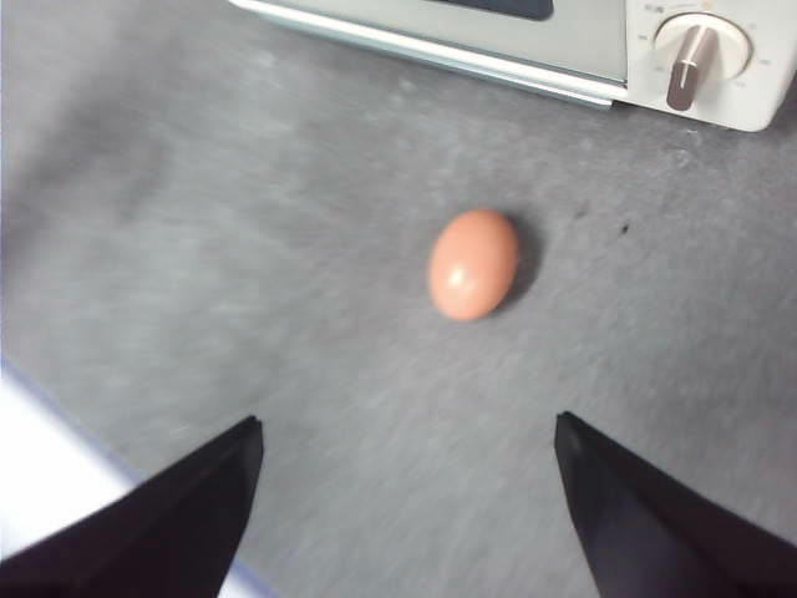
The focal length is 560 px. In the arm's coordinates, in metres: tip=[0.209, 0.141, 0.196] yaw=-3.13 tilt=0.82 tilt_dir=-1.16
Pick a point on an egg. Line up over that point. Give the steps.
Egg: at (473, 264)
Going straight down, the gripper lands at: (546, 479)
Offset right in the picture ≈ -0.020 m
Offset up in the picture ≈ 0.099 m
Picture right, in the arm's axes = (cos(yaw), sin(yaw)) = (cos(-3.13), sin(-3.13)) = (-1.000, -0.012)
Picture up, in the arm's axes = (-sin(yaw), cos(yaw)) = (0.012, -1.000)
Move = offset right × picture right + offset up × picture up = -0.020 × (-1.000, -0.012) + 0.099 × (0.012, -1.000) = (0.021, -0.099) m
Target = tip + move = (0.209, 0.141) + (0.021, -0.099) = (0.230, 0.042) m
Distance to move = √(0.021² + (-0.099)²) = 0.101 m
Lined up to begin with (within 0.02 m)? 0.101 ≥ 0.02, so no
